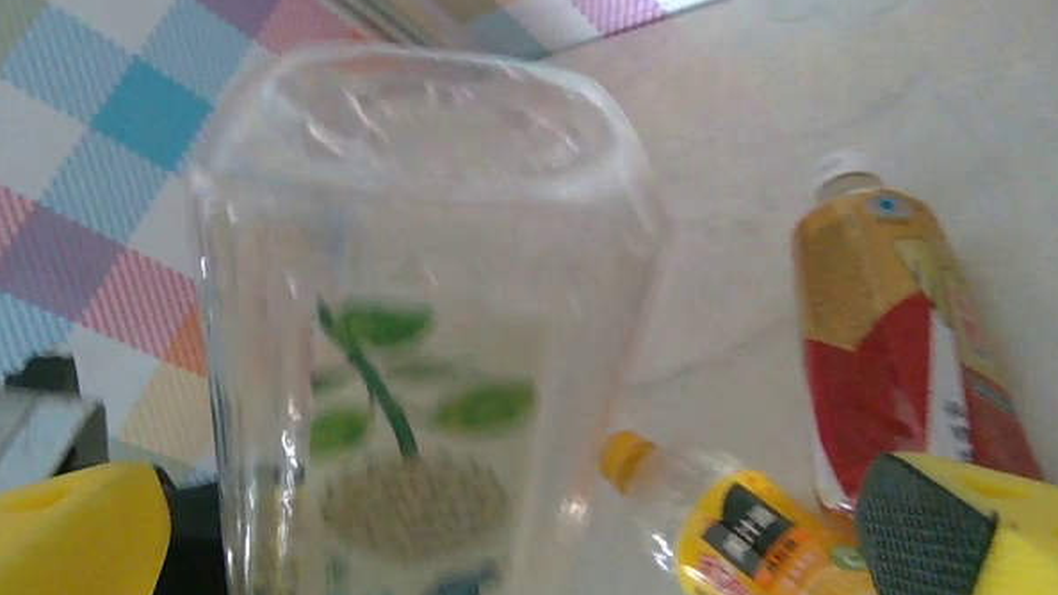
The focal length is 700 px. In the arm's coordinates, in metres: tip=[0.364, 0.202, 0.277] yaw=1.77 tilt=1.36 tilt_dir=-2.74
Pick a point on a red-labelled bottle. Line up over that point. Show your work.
Red-labelled bottle: at (875, 337)
Where the gripper would land: below the image
Error right in the image: about 0.013 m
Error up in the image: about 0.129 m
Image right, in the arm's axes = (cos(yaw), sin(yaw)) = (cos(1.77), sin(1.77)) = (-0.198, 0.980)
Image up, in the arm's axes = (-sin(yaw), cos(yaw)) = (-0.980, -0.198)
Move = error right * image right + error up * image up = 0.013 * (-0.198, 0.980) + 0.129 * (-0.980, -0.198) = (-0.129, -0.013) m
New position = tip + move = (0.364, 0.202) + (-0.129, -0.013) = (0.235, 0.189) m
Distance to move = sqrt((-0.129)^2 + (-0.013)^2) = 0.130 m
Lined up to begin with (within 0.02 m)? 0.130 >= 0.02, so no
